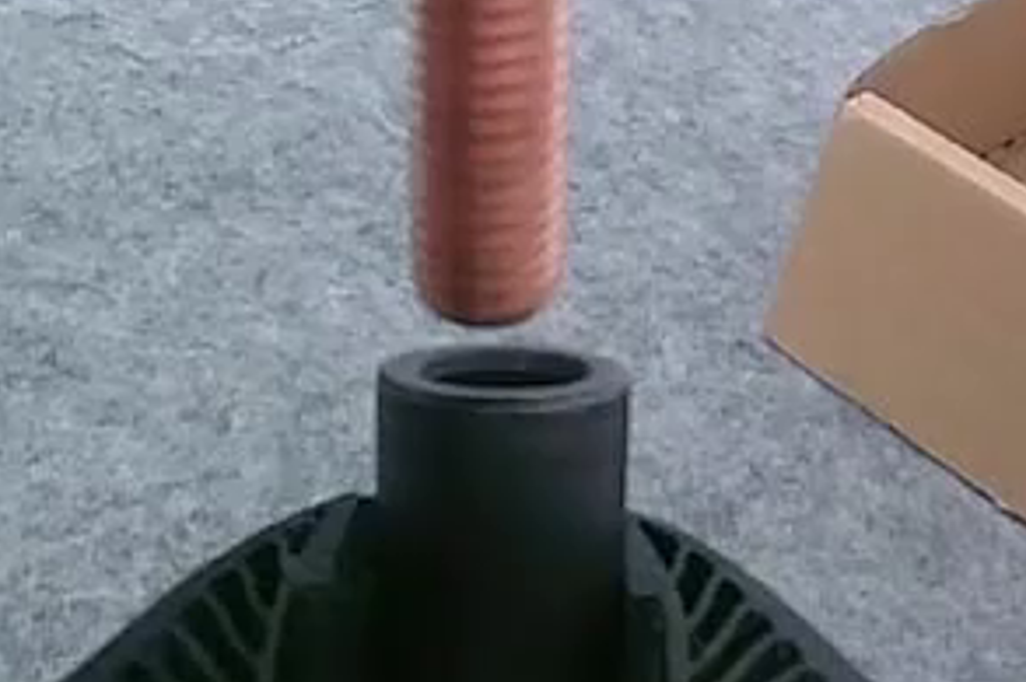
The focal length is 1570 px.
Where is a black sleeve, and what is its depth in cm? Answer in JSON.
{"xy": [502, 449], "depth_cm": 11.6}
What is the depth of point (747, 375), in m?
0.351
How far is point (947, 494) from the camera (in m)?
0.336
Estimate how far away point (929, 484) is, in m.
0.337
